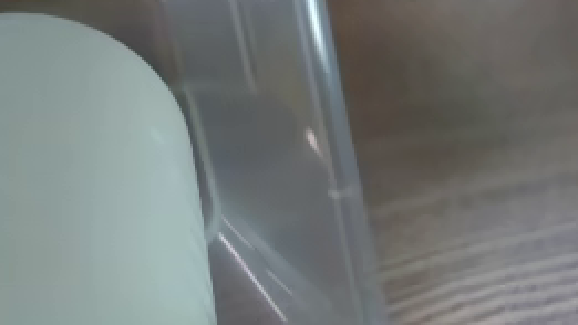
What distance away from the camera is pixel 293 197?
0.333m

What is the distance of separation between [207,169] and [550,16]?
182 millimetres

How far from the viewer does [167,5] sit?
296 mm

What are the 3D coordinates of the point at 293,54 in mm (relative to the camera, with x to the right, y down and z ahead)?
(1, -48, 318)

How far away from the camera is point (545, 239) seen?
38.1cm

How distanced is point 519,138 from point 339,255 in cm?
10.6

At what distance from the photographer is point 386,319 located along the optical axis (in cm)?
36.2

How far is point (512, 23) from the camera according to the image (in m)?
0.349

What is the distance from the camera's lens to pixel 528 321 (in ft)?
1.277

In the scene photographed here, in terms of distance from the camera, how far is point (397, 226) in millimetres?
353

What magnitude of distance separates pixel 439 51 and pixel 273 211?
10.7cm

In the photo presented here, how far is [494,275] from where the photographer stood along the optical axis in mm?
376

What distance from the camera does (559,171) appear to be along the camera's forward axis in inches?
14.76

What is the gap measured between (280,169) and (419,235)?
0.263 ft

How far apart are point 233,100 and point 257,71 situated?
0.017m

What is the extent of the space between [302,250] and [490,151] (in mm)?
105

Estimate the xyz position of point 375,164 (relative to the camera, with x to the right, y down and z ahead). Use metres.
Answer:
(0.039, 0.001, 0.342)

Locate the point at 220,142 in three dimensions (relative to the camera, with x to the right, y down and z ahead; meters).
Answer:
(-0.031, -0.009, 0.316)
